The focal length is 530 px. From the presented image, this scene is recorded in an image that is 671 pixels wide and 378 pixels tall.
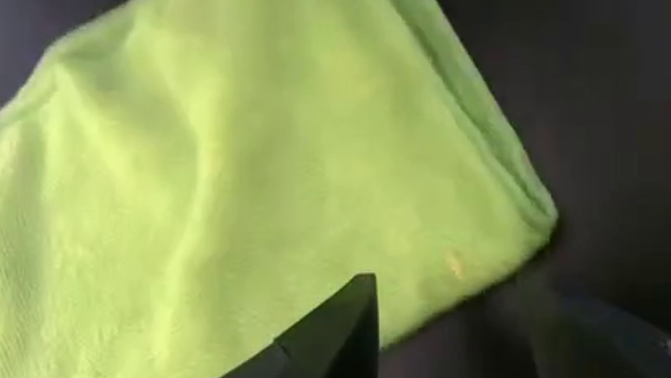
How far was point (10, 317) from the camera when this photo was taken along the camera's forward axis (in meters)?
0.198

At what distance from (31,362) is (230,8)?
0.453ft

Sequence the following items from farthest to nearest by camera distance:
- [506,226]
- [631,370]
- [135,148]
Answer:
[135,148]
[506,226]
[631,370]

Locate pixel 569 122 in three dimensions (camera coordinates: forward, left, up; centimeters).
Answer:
(13.9, -6.5, 1.9)

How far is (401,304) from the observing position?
14.4 cm

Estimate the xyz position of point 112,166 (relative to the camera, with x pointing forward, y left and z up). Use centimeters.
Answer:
(18.8, 7.4, 0.7)

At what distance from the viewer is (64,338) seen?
18.9 centimetres

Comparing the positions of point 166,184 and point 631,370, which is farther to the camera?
point 166,184

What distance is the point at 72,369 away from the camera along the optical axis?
0.186 m

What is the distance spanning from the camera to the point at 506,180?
0.136m

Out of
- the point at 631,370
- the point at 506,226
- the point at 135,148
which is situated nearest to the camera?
the point at 631,370

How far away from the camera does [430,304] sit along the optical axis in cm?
14.1

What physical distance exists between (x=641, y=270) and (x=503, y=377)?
0.046 metres

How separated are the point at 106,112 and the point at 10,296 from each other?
0.075m

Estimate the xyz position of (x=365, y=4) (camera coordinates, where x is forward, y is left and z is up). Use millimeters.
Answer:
(158, -9, 54)

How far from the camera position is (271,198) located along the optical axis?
0.532ft

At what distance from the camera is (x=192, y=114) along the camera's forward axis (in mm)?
177

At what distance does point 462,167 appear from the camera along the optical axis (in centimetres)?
14.2

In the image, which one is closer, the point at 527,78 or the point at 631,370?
the point at 631,370

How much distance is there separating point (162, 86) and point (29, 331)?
97 mm

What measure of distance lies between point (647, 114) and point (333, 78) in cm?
8.9

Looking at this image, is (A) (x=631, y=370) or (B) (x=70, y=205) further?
(B) (x=70, y=205)

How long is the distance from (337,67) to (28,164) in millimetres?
123
